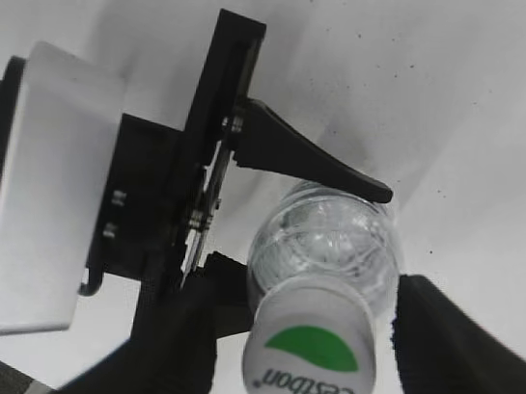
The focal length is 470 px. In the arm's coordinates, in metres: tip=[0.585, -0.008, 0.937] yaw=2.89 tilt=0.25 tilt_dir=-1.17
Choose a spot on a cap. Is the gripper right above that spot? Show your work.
Cap: at (306, 357)
Where the gripper would land: (306, 312)
Offset right in the picture ≈ 0.002 m
Offset up in the picture ≈ -0.003 m
Picture right, in the arm's axes = (cos(yaw), sin(yaw)) = (cos(2.89), sin(2.89)) = (-0.969, 0.249)
Picture up, in the arm's axes = (-sin(yaw), cos(yaw)) = (-0.249, -0.969)
Move = offset right · picture right + offset up · picture up = 0.002 · (-0.969, 0.249) + (-0.003) · (-0.249, -0.969) = (-0.001, 0.003) m
Target = tip + move = (0.585, -0.008) + (-0.001, 0.003) = (0.584, -0.005) m
Distance to move = √((-0.001)² + 0.003²) = 0.003 m
Lined up (within 0.02 m)? 0.003 < 0.02, so yes
